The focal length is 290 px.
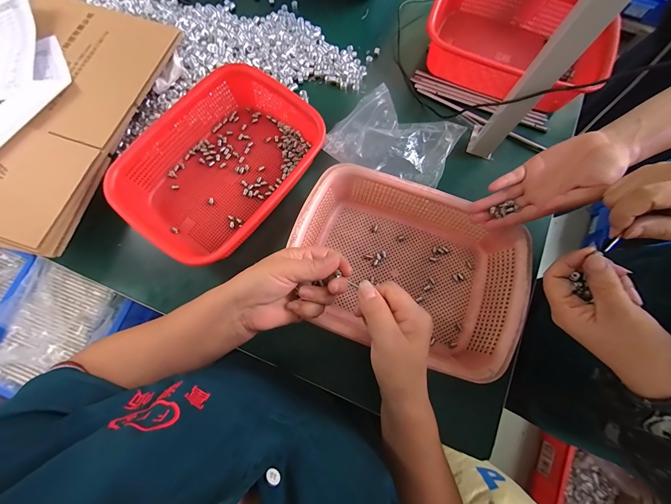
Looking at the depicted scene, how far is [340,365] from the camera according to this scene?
0.44 m

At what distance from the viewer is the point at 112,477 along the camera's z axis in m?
0.16

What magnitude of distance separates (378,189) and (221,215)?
0.801ft

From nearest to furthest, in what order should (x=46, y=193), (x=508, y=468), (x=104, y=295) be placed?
(x=46, y=193), (x=104, y=295), (x=508, y=468)

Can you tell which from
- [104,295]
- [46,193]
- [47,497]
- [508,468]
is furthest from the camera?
[508,468]

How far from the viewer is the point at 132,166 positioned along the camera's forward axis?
0.42 meters

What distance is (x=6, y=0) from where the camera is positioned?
0.47 metres

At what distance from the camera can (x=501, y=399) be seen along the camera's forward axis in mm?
392

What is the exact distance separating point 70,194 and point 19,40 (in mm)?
309

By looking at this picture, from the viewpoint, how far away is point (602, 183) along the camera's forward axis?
0.966ft

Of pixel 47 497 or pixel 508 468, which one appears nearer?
pixel 47 497

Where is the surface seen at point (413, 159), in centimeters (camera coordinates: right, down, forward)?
(12.1, -14.5, 44.8)

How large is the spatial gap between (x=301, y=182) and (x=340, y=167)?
0.10 meters

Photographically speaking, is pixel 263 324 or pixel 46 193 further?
pixel 46 193

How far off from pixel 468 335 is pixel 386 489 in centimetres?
23.3

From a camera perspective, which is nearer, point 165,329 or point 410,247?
point 165,329

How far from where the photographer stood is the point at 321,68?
530 millimetres

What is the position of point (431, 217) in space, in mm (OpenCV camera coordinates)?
(143, -52, 429)

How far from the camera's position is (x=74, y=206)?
1.359ft

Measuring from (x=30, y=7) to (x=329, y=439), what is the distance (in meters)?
0.80

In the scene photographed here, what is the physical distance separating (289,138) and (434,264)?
0.31 meters

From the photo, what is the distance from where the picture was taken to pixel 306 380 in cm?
40.2

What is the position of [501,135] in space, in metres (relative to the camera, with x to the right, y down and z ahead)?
(0.250, -0.177, 0.433)
